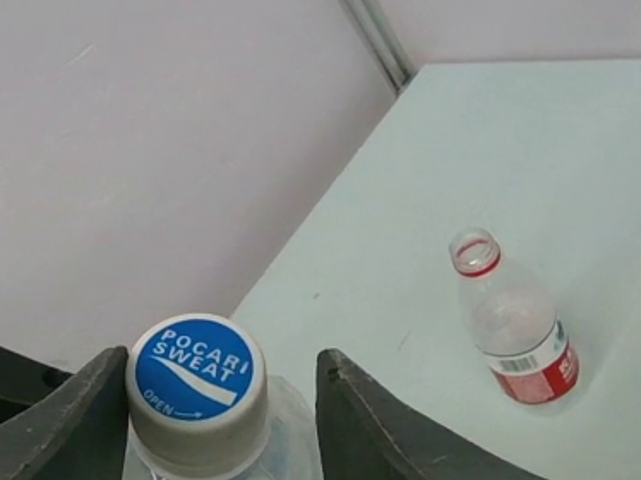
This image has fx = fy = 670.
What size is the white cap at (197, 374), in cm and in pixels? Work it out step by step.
Physical size ≈ 3.5 cm
Edge pixels: (197, 314), (197, 479)
Size in the image = 479 − 314 = 165 px
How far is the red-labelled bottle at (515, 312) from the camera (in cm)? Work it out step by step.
Physical size ≈ 6.2 cm
Edge pixels: (470, 331), (553, 298)
Size in the image = √((553 − 470)² + (331 − 298)²) = 89 px
Distance from the camera = focal length × physical size / size in the image = 670 × 6.2 / 89 = 46.7 cm
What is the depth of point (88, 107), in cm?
73.7
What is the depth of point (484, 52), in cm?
83.3
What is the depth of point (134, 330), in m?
0.841
